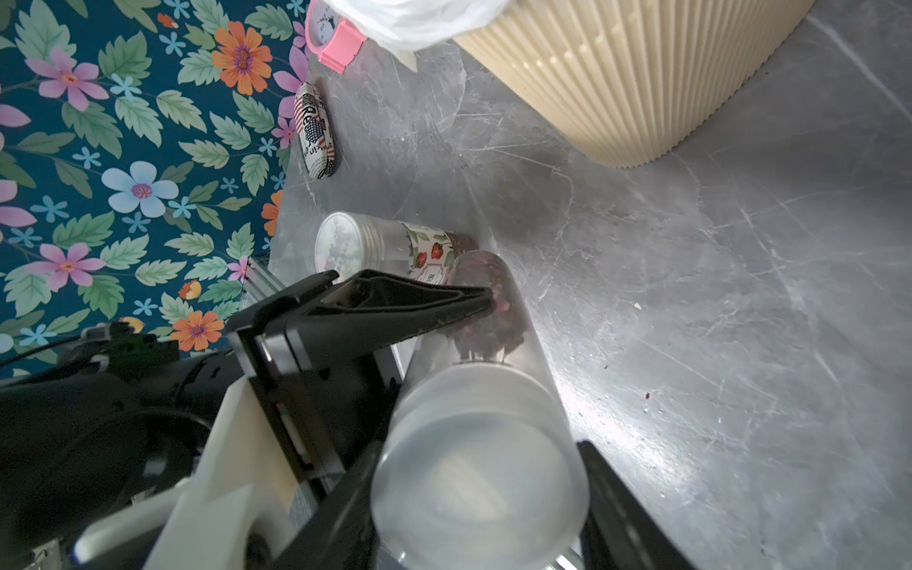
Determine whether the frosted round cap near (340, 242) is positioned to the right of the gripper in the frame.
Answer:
No.
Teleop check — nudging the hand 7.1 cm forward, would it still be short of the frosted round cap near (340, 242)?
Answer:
Yes.
